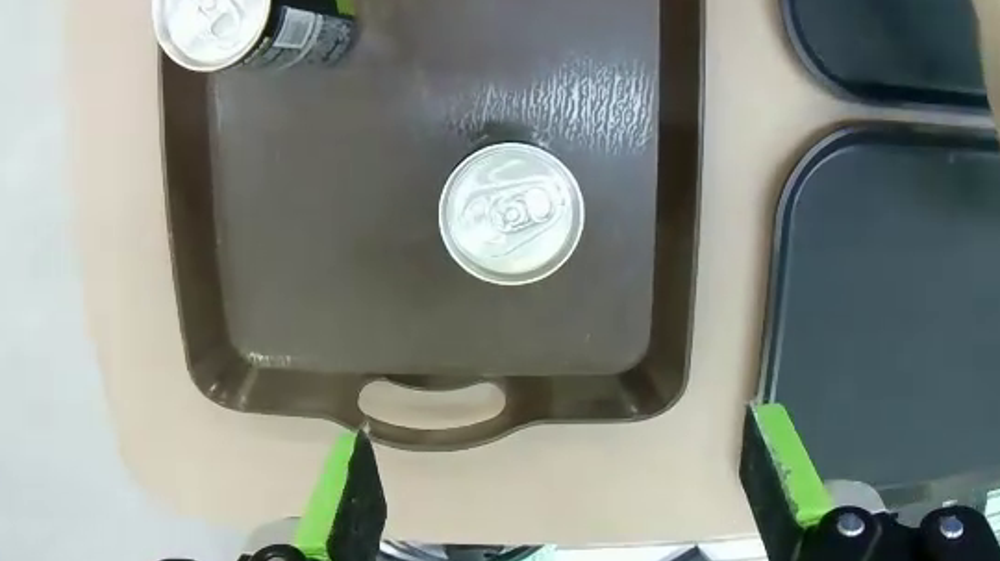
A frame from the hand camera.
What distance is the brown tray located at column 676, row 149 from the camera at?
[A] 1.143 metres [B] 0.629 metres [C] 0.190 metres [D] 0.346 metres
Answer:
D
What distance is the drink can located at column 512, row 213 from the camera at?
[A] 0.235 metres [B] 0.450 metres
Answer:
A
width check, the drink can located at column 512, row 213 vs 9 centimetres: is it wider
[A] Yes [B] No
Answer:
B
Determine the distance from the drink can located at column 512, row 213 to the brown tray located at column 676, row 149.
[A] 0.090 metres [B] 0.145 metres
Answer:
B
